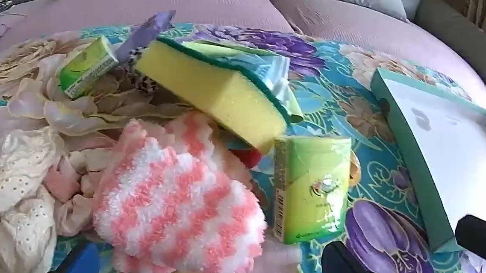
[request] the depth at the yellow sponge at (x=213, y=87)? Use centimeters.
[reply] 12.5 cm
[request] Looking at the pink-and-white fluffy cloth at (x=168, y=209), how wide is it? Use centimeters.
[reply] 8.7 cm
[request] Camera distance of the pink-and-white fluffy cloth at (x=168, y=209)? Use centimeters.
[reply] 13.4 cm
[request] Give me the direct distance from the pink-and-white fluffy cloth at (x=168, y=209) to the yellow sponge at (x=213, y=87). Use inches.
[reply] 2.6 in
